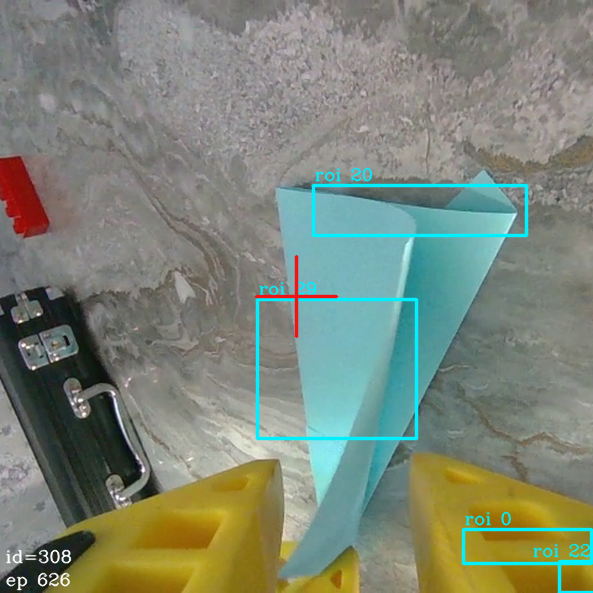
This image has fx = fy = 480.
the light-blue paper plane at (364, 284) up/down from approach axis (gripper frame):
up 0.9 cm
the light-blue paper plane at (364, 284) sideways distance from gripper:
right 0.7 cm
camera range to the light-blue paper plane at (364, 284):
15.5 cm
